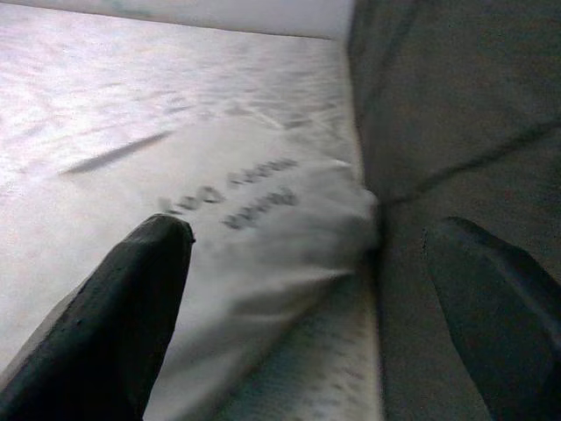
which is deeper the spot at pixel (28, 141) or the spot at pixel (247, 65)
Tell me briefly. Farther: the spot at pixel (247, 65)
What's the z-distance of the spot at pixel (101, 289) from the camera? Tell me briefly. Around 6.4 cm.
Please tell me whether the spot at pixel (165, 67) or the spot at pixel (345, 257) is farther from the camera. Answer in a sentence. The spot at pixel (165, 67) sits farther back.
i need the depth for the spot at pixel (143, 51)
Tell me briefly. 102.3 cm or so.
Report the depth value at the spot at pixel (218, 49). Tell me briefly. Maybe 105.9 cm.
How far apart are the spot at pixel (218, 49) and the spot at pixel (345, 257) in real space, point to point? Tell me briefly. Looks like 87.2 cm.
